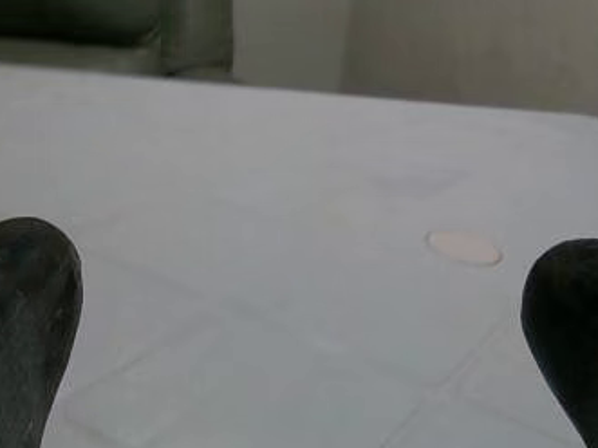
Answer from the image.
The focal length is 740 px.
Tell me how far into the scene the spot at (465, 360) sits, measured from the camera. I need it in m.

0.367

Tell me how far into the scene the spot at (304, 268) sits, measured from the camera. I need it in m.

0.431

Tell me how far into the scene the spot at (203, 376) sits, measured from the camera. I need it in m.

0.321

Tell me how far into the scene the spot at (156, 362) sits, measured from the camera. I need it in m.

0.324

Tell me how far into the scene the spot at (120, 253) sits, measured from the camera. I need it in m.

0.411

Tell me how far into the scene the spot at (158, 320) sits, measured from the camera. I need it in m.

0.355

